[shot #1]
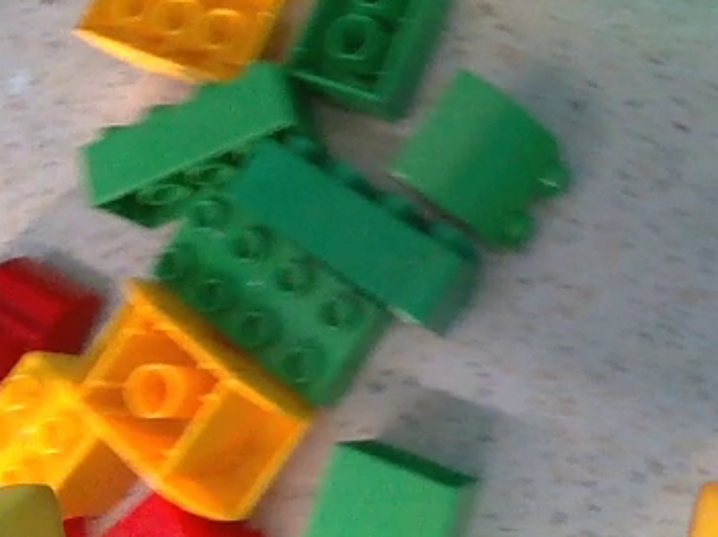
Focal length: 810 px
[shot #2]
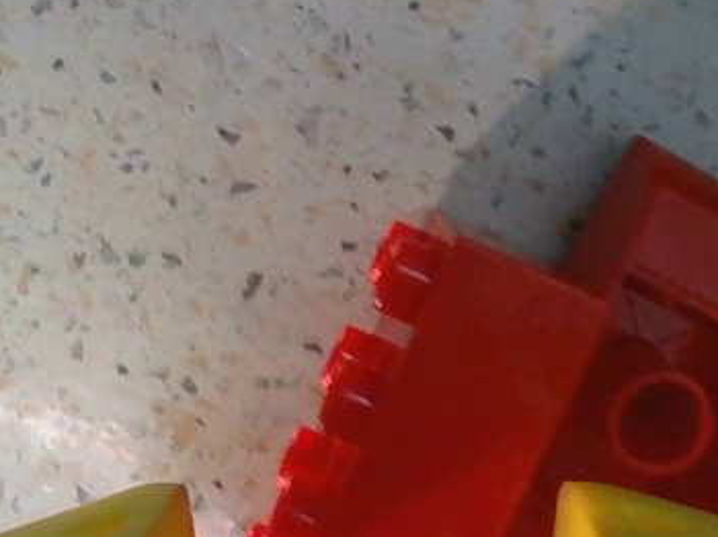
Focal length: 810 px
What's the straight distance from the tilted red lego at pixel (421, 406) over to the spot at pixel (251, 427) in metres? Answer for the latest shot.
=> 0.041 meters
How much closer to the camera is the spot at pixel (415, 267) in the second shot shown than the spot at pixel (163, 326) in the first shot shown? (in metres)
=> 0.109 meters
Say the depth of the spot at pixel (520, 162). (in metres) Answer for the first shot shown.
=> 0.200 meters
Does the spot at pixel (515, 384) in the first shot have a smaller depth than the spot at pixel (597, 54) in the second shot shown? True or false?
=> false
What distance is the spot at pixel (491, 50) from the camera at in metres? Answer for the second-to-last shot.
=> 0.229 meters
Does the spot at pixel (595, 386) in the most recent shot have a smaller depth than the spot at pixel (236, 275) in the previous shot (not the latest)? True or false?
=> true
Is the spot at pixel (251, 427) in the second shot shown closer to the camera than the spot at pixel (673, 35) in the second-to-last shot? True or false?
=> true
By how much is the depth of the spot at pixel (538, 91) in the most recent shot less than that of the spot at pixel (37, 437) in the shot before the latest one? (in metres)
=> 0.092 meters
